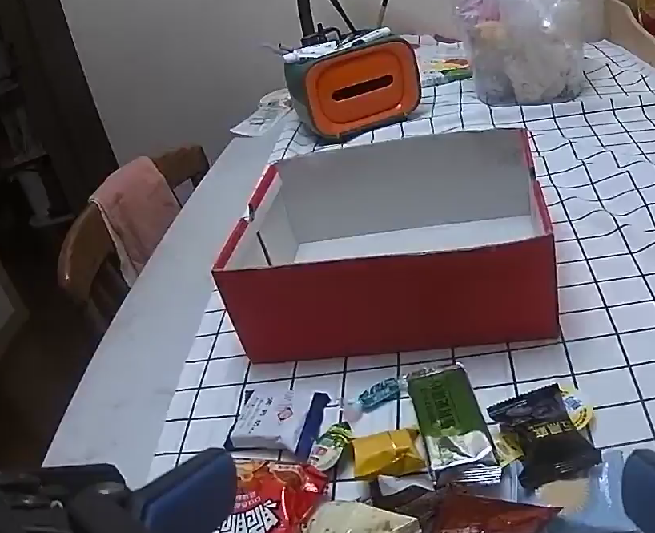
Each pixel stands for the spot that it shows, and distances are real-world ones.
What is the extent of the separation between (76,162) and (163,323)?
8.701 ft

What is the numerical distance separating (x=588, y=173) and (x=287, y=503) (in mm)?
536

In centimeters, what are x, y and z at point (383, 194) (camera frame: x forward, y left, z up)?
(65.9, -6.1, 8.0)

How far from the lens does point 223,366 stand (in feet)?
1.853

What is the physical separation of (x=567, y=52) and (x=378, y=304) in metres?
0.624

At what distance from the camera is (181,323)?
25.40 inches

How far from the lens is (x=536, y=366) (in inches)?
17.95

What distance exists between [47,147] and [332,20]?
2.310 metres

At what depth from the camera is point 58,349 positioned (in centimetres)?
214.1

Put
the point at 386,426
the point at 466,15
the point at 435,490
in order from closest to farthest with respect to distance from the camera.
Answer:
the point at 435,490 < the point at 386,426 < the point at 466,15

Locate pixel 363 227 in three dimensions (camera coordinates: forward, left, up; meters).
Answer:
(0.684, -0.040, 0.045)

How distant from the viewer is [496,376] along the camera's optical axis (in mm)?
461

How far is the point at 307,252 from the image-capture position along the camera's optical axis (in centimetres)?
69.3

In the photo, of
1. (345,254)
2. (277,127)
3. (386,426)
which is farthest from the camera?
(277,127)

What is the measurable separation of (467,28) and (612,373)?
658 mm

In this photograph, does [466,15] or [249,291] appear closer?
[249,291]

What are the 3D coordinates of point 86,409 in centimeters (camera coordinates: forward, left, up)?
(56.8, 25.2, -13.9)

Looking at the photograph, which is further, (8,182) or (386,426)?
(8,182)

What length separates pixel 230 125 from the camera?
1429mm

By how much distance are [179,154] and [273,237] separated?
55.5cm

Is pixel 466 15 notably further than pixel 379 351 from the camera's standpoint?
Yes

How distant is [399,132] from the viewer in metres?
0.920

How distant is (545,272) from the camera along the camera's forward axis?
1.425ft
